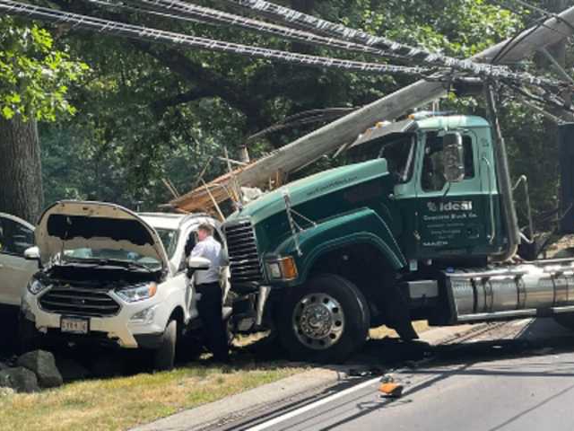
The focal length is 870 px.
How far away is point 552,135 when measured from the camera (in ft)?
79.4

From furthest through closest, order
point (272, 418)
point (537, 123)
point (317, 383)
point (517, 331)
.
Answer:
point (537, 123) > point (517, 331) > point (317, 383) > point (272, 418)

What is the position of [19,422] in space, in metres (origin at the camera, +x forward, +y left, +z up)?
(7.87, 2.42, -1.87)

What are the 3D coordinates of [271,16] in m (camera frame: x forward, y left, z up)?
(8.57, 0.15, 1.95)

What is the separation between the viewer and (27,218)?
52.2 feet

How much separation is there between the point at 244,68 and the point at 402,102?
7137mm

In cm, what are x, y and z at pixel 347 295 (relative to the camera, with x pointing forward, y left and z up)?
(1091, -76, -100)

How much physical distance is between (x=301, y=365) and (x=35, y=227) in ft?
12.6

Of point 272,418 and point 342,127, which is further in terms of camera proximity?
point 342,127

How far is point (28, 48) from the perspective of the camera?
1263 cm

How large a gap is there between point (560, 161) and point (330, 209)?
4362 millimetres

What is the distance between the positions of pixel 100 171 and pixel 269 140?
44197 mm

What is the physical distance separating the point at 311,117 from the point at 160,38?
8313 mm

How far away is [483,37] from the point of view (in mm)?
20188

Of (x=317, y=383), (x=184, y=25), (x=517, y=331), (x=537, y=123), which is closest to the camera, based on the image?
(x=317, y=383)

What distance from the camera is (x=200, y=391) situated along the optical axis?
30.1ft

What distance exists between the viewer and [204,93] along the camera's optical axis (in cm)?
2126

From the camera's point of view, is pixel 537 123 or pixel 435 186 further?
pixel 537 123

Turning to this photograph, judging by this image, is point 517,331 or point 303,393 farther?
point 517,331

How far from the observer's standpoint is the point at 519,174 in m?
24.6

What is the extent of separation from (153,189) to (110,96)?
1186 centimetres

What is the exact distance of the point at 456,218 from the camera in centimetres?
1153

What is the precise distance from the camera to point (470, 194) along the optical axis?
11596 millimetres
